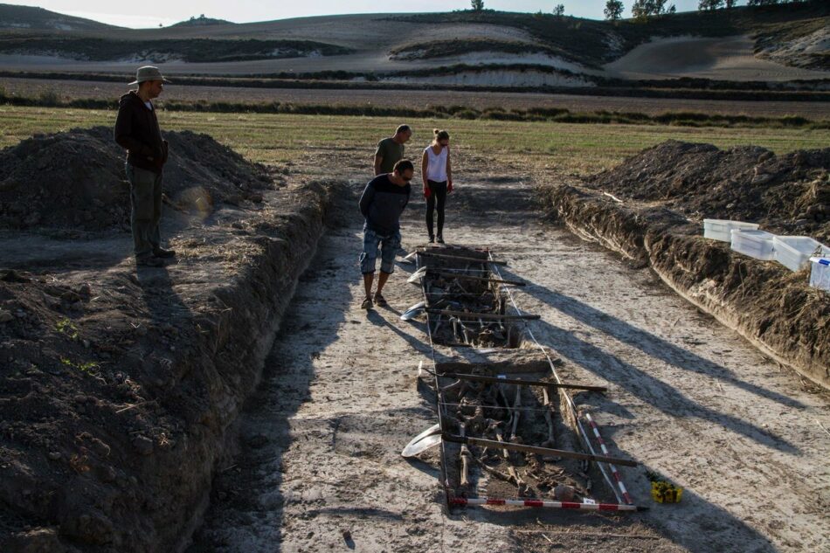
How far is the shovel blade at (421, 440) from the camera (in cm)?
572.7
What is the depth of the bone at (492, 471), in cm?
572.3
